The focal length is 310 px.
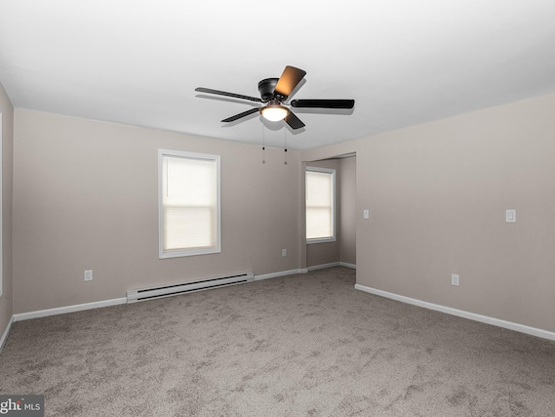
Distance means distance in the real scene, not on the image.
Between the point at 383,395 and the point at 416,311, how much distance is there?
75.5 inches

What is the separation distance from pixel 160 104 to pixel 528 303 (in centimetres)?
424

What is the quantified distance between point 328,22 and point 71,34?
5.28ft

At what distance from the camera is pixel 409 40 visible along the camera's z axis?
2011mm

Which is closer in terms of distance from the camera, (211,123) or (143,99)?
(143,99)

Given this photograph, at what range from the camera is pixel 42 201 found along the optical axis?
365cm

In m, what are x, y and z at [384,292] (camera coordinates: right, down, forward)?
(1.51, 1.18, 4.36)

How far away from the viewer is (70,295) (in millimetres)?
3840

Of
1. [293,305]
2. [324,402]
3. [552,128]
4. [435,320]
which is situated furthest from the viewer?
[293,305]

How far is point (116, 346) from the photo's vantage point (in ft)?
9.43

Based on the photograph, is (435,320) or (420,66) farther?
(435,320)

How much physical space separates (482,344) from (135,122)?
14.8 ft

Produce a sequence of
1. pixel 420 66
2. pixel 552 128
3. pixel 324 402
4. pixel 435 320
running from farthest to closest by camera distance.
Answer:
pixel 435 320, pixel 552 128, pixel 420 66, pixel 324 402

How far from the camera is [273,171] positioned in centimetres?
557

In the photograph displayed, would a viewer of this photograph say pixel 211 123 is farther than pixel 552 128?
Yes

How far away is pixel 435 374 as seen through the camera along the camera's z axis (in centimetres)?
229

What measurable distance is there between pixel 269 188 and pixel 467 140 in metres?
3.11

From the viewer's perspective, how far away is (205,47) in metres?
2.15

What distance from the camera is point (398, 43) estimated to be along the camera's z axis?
2052 mm

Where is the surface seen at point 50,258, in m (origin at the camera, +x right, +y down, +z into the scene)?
(-2.61, 0.57, 3.71)

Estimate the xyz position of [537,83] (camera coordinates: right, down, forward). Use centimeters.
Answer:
(226, -108, 264)

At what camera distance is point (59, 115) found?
374cm

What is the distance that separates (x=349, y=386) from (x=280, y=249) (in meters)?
3.56
